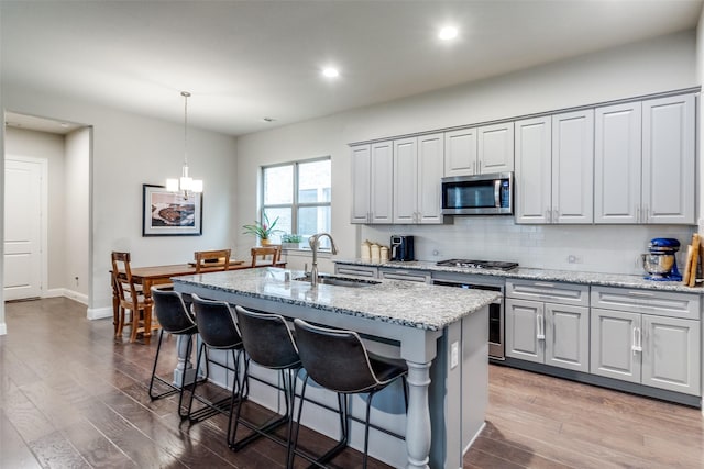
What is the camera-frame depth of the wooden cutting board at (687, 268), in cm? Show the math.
Edges: (690, 244), (684, 285)
Real size parallel to the image plane ≈ 30.2 cm
Size in the image = √((690 − 684)² + (285 − 244)²) = 41 px
Focal length ≈ 390 px
Distance = focal length × real size / size in the image = 390 × 30.2 / 41 = 287.3 cm
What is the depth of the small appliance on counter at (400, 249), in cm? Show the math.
Edges: (402, 235), (402, 261)
Real size parallel to the image plane ≈ 32.4 cm
Size in the image = 261 − 235 = 26 px
Distance = focal length × real size / size in the image = 390 × 32.4 / 26 = 486.0 cm
